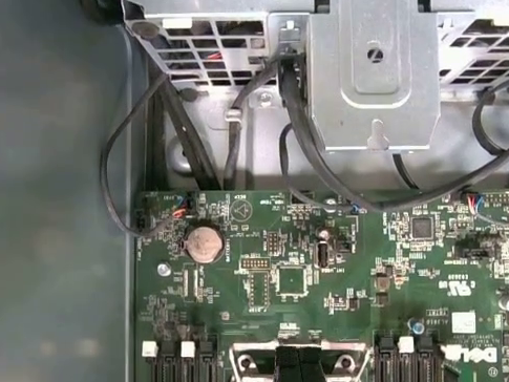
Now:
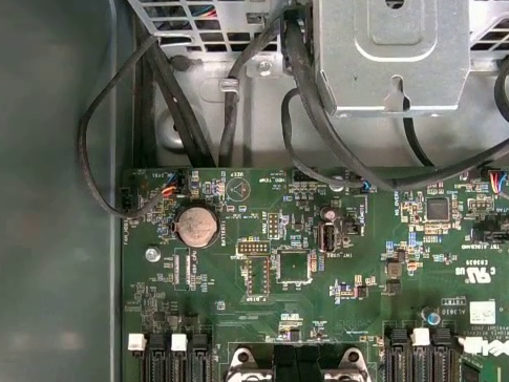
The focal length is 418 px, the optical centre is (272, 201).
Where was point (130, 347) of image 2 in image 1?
[144, 354]
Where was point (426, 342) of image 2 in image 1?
[411, 349]
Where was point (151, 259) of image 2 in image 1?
[162, 274]
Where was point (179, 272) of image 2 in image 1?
[188, 285]
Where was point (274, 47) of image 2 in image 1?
[273, 82]
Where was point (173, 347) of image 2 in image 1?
[182, 354]
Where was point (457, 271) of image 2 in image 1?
[440, 284]
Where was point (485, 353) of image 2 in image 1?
[466, 359]
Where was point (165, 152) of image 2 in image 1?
[174, 175]
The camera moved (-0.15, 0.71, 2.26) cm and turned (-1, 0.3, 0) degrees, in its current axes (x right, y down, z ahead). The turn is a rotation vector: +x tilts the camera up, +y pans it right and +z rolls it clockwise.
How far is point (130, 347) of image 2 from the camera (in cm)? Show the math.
In image 1: (144, 354)
Lens distortion: small
Without the rotation = (144, 354) rotated by (1, -0.3, 0) degrees = (142, 346)
Parallax in x = 142 - 130 = 12 px
Pixels from centre = 142 - 272 = -130 px
Depth = (focal length * move right - pixels from centre * move ahead) / parallax = (418 * (-0.15) - (-130) * 2.26) / 12 = (-62.7 - (-293.8)) / 12 = 231.1 / 12 = 19.3 cm
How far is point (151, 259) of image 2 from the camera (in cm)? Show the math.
In image 1: (162, 274)
Lens distortion: small
Without the rotation = (162, 274) rotated by (1, -0.3, 0) degrees = (160, 267)
Parallax in x = 160 - 151 = 9 px, too small to triangulate
Estimated depth ≈ 21.3 cm
